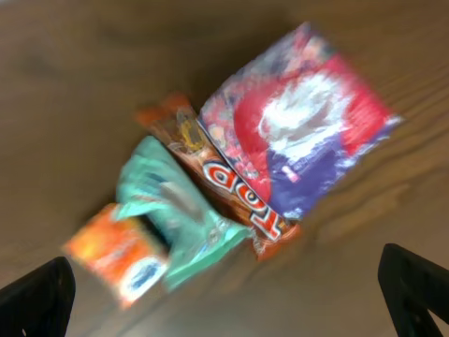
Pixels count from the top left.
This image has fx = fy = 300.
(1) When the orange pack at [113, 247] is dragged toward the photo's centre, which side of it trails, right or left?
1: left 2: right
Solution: 1: left
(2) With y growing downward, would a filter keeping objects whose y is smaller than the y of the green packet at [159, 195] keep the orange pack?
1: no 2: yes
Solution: 1: no
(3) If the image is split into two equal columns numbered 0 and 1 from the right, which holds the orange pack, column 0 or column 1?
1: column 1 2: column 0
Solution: 1: column 1
